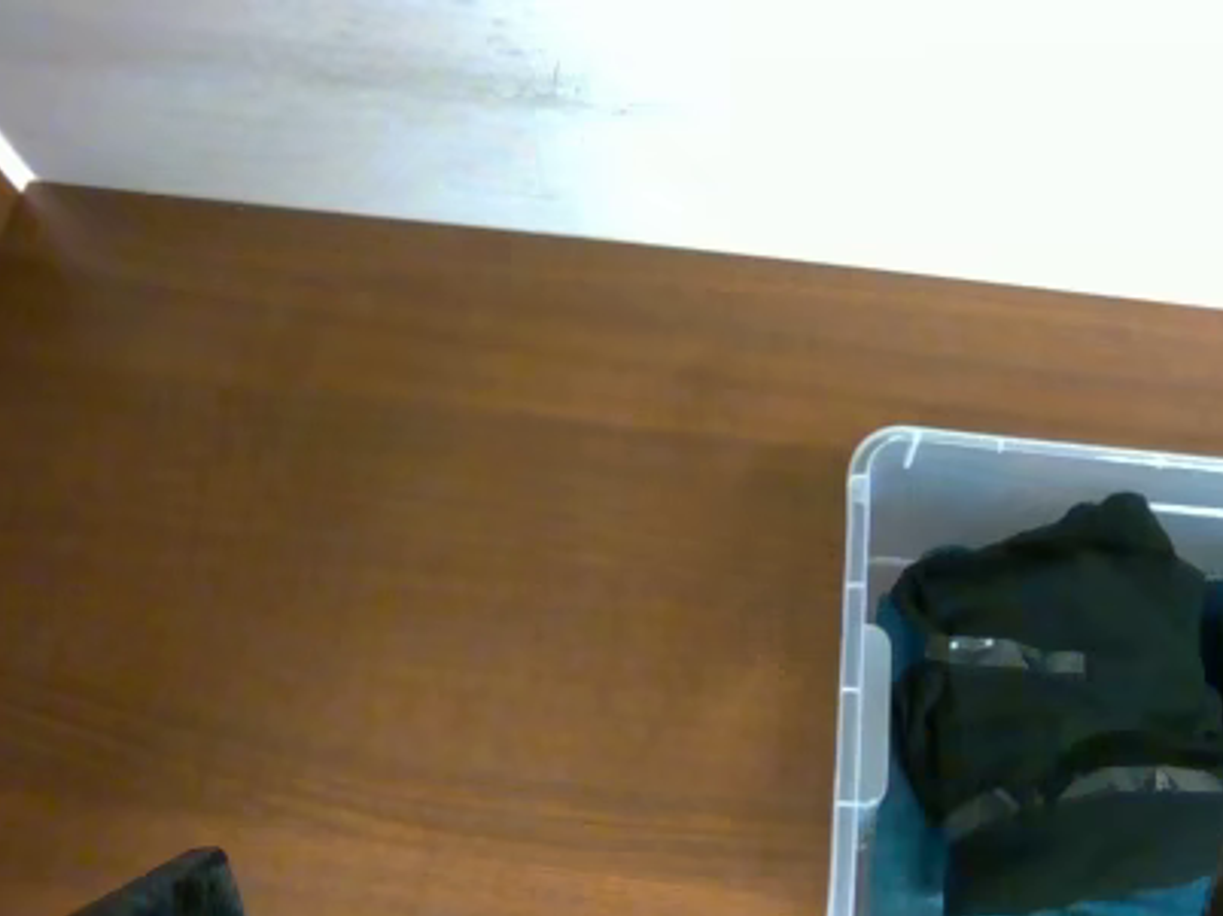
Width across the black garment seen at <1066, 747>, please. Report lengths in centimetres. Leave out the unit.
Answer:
14.7
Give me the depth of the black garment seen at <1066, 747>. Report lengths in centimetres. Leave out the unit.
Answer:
44.6
